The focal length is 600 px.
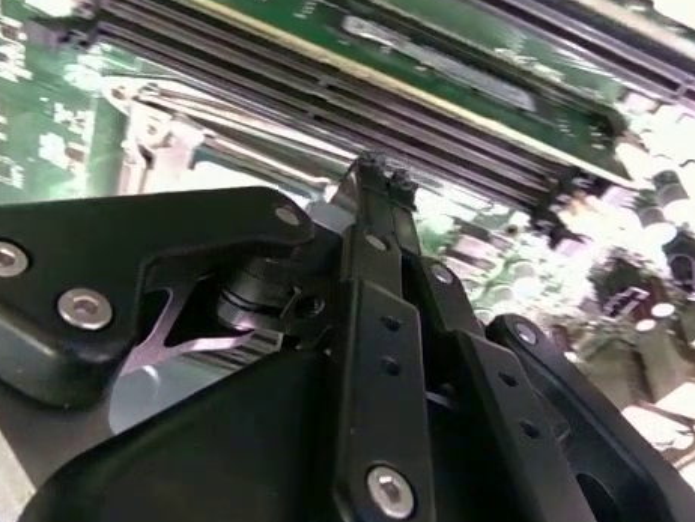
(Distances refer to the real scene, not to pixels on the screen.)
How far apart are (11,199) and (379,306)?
16.7 centimetres

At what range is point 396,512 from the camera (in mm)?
62

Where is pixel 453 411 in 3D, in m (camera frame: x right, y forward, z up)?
(0.016, 0.092, -0.023)

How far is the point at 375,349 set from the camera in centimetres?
8.4

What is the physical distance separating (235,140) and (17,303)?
112mm

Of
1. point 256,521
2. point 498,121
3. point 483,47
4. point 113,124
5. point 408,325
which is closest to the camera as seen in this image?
point 256,521

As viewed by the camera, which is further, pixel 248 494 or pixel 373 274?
pixel 373 274

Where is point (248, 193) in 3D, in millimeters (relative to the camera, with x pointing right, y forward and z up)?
(-18, 111, 13)

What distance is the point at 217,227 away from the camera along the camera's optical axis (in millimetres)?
98

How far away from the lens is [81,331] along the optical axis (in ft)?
0.224

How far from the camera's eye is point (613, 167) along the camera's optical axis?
13.7cm

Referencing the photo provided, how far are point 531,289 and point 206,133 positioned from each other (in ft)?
0.371

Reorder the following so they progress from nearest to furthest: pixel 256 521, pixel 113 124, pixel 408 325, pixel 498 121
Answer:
1. pixel 256 521
2. pixel 408 325
3. pixel 498 121
4. pixel 113 124

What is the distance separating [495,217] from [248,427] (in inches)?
5.26

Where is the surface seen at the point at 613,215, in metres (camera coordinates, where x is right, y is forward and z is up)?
(0.080, 0.182, 0.014)

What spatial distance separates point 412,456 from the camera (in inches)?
2.75

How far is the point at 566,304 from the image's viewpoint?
209 mm

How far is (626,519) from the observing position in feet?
0.305

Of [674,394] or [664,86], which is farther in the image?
[674,394]

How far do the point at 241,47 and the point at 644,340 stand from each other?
0.166 metres

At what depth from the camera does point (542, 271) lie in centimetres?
20.0

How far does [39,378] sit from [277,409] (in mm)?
28
